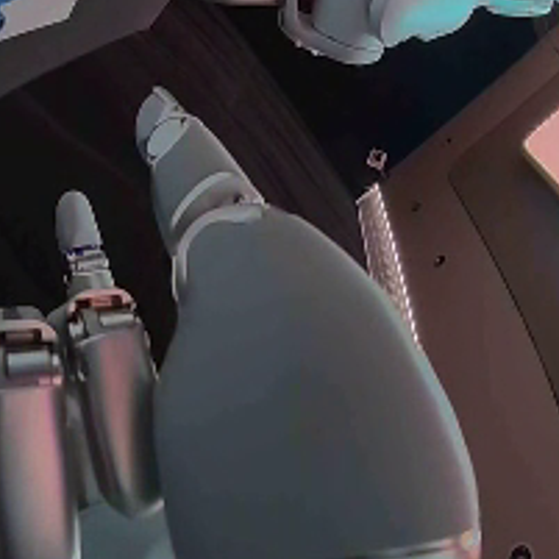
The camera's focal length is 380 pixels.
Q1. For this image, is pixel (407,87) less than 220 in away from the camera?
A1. yes

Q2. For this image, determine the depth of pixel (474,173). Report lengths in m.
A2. 2.30 m

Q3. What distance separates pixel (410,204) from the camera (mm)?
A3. 2531 mm

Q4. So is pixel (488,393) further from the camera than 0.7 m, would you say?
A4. yes

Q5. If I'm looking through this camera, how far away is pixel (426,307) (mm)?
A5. 1998 mm

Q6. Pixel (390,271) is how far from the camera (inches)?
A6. 91 in

